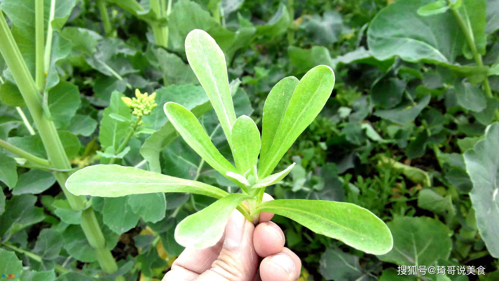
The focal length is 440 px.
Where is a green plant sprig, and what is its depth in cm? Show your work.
Position in the image: (246, 157)
Endpoints: (76, 172), (388, 229)
Span in pixels = √((388 - 76)² + (229 - 172)²) = 317 px
True span ≈ 18.6 cm
Distance = focal length × true span / span in pixels = 440 × 18.6 / 317 = 25.8 cm
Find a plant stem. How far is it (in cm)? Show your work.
Position in the image: (126, 140)
Endpoints: (111, 163), (141, 116)
Span in pixels = √((141 - 111)² + (163 - 116)²) = 56 px
True span ≈ 4.3 cm
Distance = focal length × true span / span in pixels = 440 × 4.3 / 56 = 33.8 cm
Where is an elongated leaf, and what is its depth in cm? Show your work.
Position in the image: (132, 182)
Endpoints: (67, 179), (226, 193)
Span in pixels = √((226 - 67)² + (193 - 179)²) = 160 px
True span ≈ 8.8 cm
Distance = focal length × true span / span in pixels = 440 × 8.8 / 160 = 24.2 cm
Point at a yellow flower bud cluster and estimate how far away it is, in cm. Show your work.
Position in the image: (141, 103)
Endpoints: (123, 102), (157, 104)
Span in pixels = √((157 - 123)² + (104 - 102)²) = 34 px
True span ≈ 2.5 cm
Distance = focal length × true span / span in pixels = 440 × 2.5 / 34 = 32.4 cm
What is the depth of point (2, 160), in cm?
33.2
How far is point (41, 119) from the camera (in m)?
0.335
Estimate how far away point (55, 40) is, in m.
0.359
